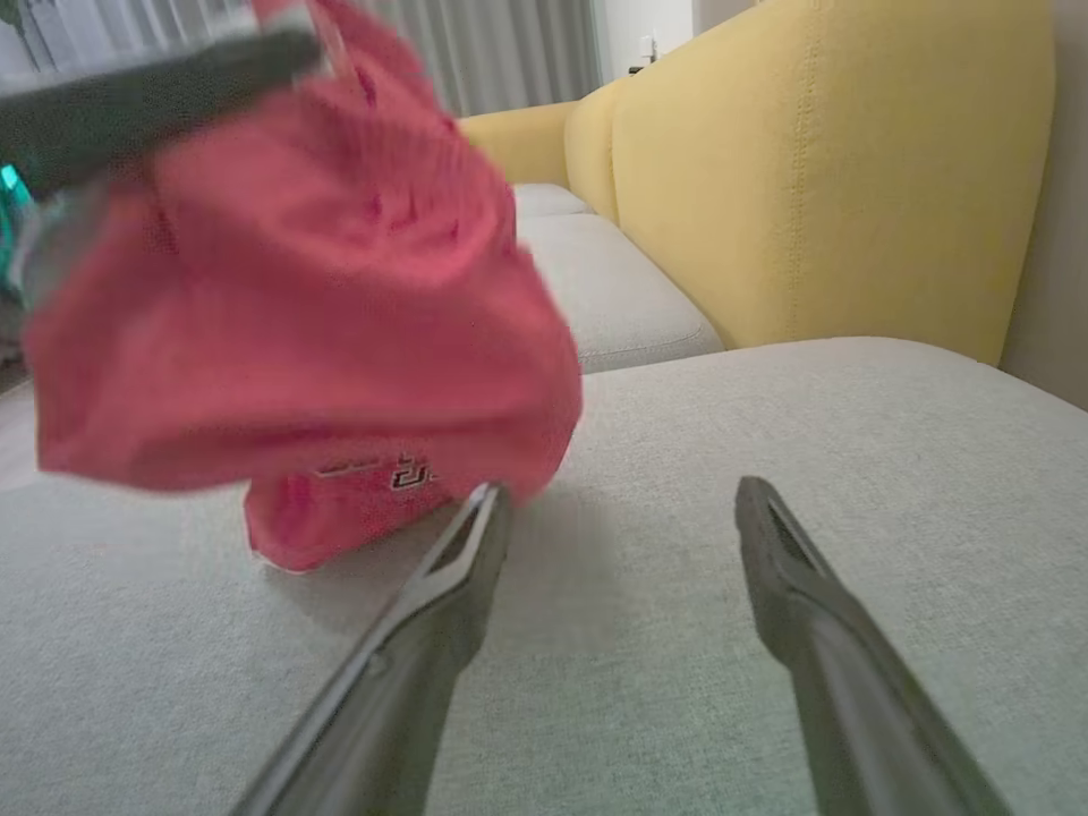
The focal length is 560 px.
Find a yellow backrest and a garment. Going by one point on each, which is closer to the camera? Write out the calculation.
Yellow backrest: pixel (827, 137), depth ~ 53.2 cm
Garment: pixel (299, 324), depth ~ 15.1 cm
Depths: 15.1 < 53.2
Closer: garment
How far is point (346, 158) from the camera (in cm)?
15.6
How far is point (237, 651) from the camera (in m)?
0.23
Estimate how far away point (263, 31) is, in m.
0.14
